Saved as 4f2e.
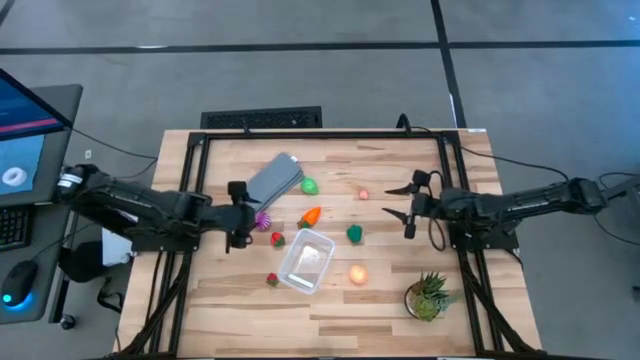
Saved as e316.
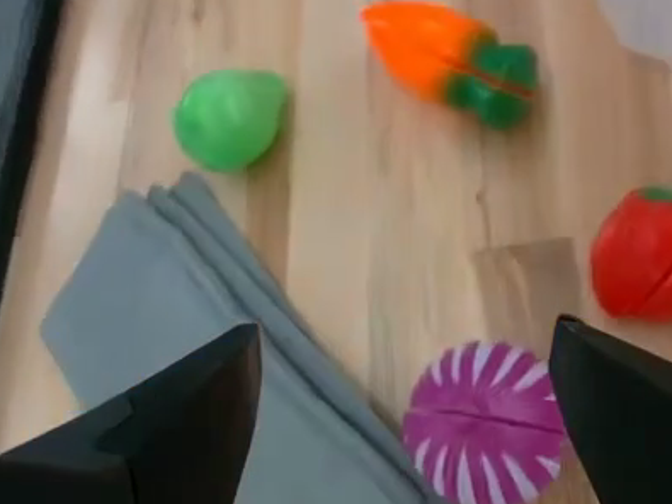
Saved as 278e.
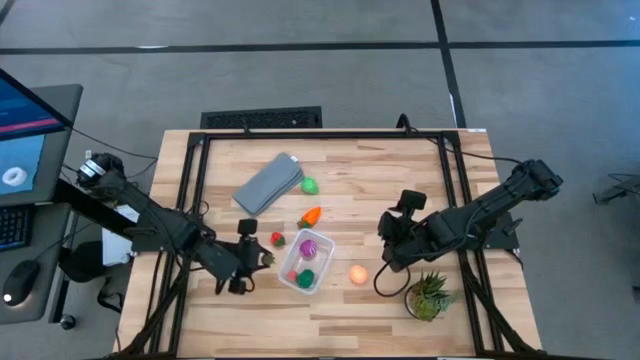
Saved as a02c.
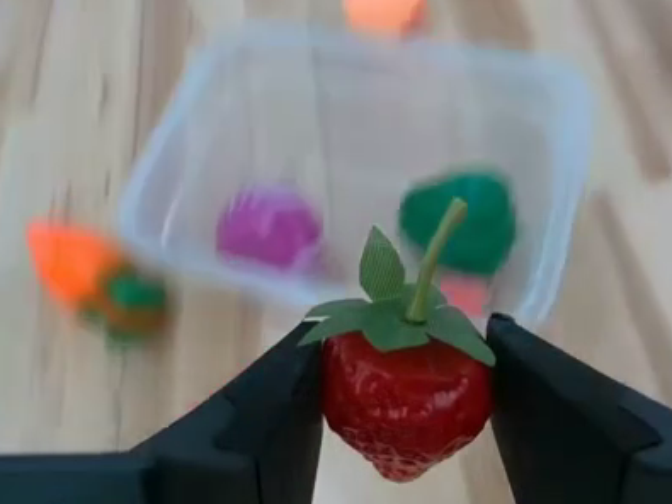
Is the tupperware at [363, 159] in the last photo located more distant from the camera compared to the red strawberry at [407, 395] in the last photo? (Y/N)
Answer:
Y
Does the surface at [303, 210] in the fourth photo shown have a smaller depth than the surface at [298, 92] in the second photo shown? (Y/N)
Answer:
Y
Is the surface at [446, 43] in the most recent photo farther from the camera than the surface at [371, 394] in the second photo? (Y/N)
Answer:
Y
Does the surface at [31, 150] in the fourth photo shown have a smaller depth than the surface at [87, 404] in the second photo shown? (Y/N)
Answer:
N
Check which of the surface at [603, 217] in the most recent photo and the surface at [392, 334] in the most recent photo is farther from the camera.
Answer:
The surface at [603, 217] in the most recent photo
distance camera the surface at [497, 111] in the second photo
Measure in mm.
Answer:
220 millimeters
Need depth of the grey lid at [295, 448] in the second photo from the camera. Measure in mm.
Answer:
221 millimeters
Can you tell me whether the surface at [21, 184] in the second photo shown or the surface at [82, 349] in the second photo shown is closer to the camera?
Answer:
The surface at [82, 349] in the second photo shown
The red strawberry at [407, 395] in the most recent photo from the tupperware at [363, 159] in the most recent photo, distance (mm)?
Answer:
233 millimeters
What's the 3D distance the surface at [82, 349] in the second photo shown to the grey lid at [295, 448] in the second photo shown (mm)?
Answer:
147 millimeters
